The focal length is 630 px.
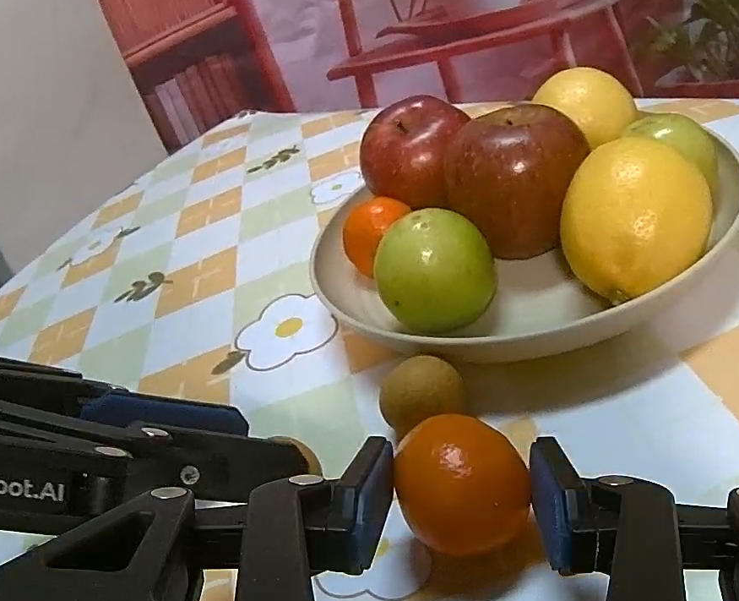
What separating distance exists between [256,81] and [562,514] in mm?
881

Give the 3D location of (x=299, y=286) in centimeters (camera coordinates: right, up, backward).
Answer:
(-3.6, 0.7, -32.6)

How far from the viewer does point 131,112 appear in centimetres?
117.2

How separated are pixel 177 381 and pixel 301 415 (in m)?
0.083

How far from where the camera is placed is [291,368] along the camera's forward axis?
27.2 centimetres

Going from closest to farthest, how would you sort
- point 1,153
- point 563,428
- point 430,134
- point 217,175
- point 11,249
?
point 563,428 < point 430,134 < point 217,175 < point 1,153 < point 11,249

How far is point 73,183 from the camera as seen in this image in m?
1.242

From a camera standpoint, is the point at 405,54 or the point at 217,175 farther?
the point at 405,54

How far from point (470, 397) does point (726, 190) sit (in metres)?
0.140

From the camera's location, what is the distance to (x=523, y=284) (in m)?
0.253

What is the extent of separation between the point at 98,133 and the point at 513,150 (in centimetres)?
117.3

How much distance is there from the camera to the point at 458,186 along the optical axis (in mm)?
252

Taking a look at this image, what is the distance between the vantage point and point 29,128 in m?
1.166

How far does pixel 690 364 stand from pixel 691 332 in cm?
1.7

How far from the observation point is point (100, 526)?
0.269 ft

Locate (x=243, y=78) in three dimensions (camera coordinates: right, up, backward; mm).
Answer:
(-191, 322, -875)

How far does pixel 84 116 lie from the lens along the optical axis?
1.167 meters

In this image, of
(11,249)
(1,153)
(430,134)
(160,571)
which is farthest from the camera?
(11,249)

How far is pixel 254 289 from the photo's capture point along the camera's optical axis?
342 mm

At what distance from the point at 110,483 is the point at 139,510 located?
0.142 ft

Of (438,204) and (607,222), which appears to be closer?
(607,222)

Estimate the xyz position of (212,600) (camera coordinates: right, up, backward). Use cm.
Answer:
(-4.8, -8.6, -16.5)

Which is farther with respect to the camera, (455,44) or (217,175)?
(455,44)
